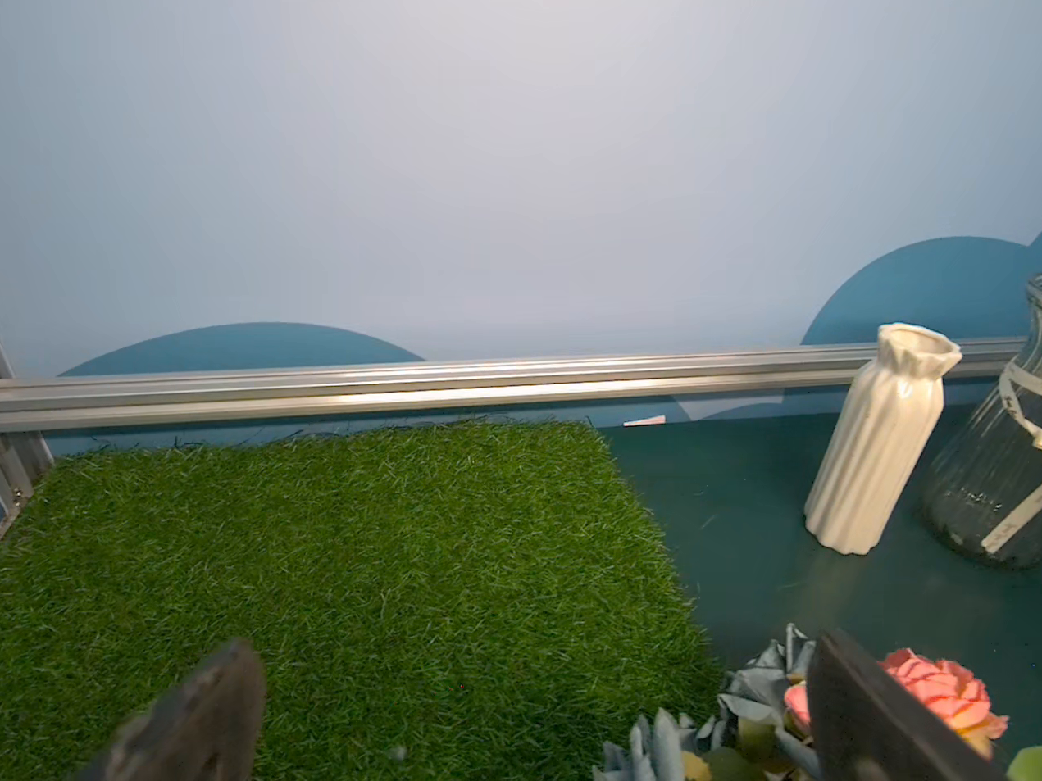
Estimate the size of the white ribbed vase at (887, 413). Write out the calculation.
True span ≈ 17.7 cm
Endpoints: (825, 545), (928, 329)
Span in the image = √((928 - 825)² + (545 - 329)²) = 239 px
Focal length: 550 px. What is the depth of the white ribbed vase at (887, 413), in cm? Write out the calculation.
Distance = focal length × true span / span in the image = 550 × 17.7 / 239 = 40.7 cm
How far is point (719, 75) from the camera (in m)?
0.448
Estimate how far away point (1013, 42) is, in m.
0.480
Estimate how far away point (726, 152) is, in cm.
48.1
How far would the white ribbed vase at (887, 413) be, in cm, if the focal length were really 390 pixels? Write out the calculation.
Distance = focal length × true span / span in the image = 390 × 17.7 / 239 = 28.9 cm
